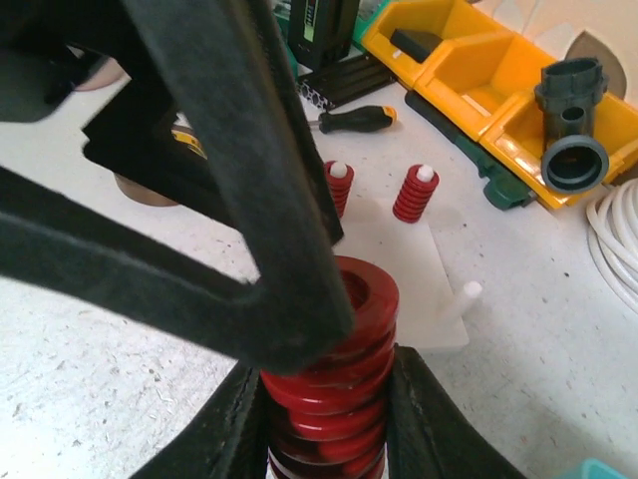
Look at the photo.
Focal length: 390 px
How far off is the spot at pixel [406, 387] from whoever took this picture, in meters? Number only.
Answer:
0.071
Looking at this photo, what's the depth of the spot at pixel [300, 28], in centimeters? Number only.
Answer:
51.0
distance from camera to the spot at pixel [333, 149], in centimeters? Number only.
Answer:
44.6
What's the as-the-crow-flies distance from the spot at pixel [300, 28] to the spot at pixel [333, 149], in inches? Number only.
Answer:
7.5
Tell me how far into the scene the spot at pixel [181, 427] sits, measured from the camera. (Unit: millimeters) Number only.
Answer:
253
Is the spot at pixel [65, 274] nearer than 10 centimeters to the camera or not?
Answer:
Yep.
